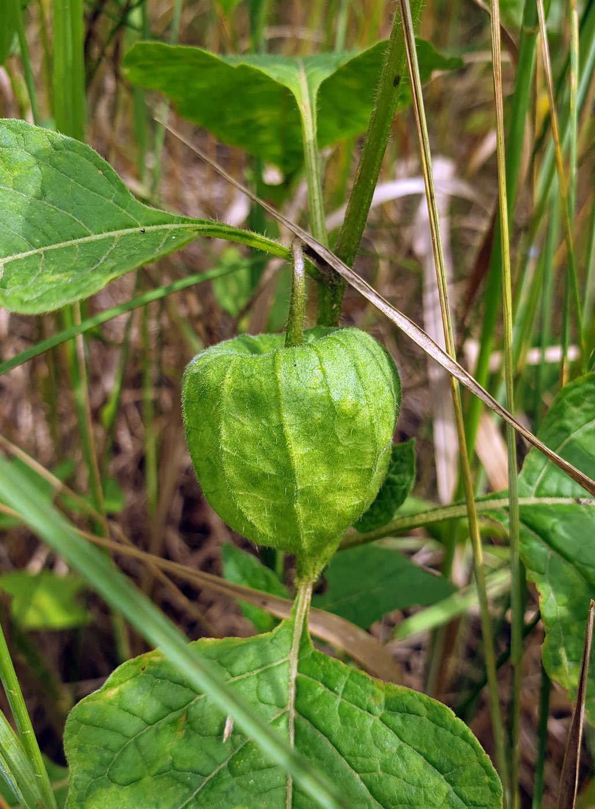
The direct distance between the green papery husk at <291, 435> and the broad green leaf at <267, 93> works out to 8 cm.
The direct distance between the hairy stem at <296, 299> and the point at <36, 273> works out to 3 cm.
The direct distance between the point at <554, 628> and the point at <41, 154> works out to 10 cm.
By my estimate, the green papery husk is 13 cm from the camera.
Along the depth axis, the broad green leaf at <267, 93> lies beyond the point at <41, 154> by 4 cm.
Of the point at <36, 273> and the point at <584, 525>, the shallower in depth is the point at <36, 273>.
The distance from the camera to the hairy stem at <296, 299> is 13 cm.
